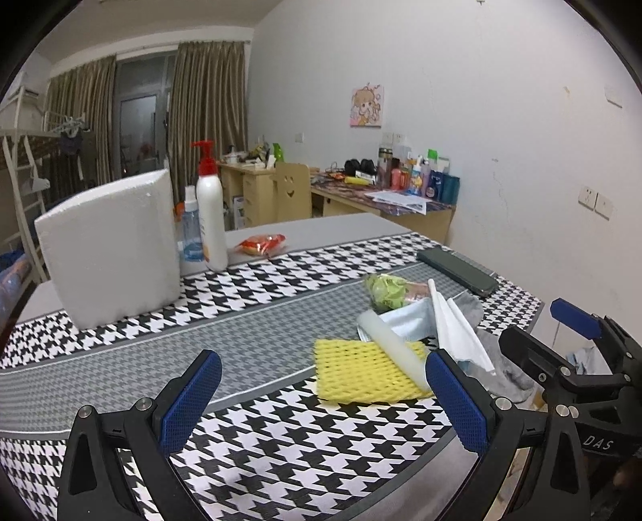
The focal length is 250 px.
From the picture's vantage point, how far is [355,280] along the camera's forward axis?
1.202ft

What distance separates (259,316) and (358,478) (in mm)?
207

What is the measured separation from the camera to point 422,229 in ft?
3.186

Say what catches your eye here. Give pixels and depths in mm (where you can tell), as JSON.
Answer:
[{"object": "white pump bottle", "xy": [211, 213], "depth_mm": 315}, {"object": "white foam box", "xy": [108, 249]}, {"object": "blue spray bottle", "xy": [191, 233], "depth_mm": 370}, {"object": "yellow foam net", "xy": [361, 371]}, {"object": "white foam sleeve", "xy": [391, 345], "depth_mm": 222}, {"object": "white folded tissue", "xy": [458, 329], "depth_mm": 196}]

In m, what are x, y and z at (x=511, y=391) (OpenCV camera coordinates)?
(0.194, 0.116, 0.180)

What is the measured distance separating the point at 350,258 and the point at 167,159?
370.7 cm

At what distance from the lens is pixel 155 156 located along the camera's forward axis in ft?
8.782

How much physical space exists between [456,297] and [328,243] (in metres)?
0.262

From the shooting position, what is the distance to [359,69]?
124.0 centimetres

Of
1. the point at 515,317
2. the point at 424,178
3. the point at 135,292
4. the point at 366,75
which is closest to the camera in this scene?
the point at 135,292

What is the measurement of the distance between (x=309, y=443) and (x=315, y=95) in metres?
2.290

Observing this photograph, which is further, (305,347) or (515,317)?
(515,317)

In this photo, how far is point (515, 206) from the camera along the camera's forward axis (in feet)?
2.678

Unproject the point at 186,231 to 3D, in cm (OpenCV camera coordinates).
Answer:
(-23.2, -8.2, 37.0)

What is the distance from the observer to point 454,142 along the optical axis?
3.166 feet

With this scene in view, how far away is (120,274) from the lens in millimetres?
219

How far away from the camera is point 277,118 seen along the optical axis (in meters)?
2.303

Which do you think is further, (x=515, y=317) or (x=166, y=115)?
(x=166, y=115)
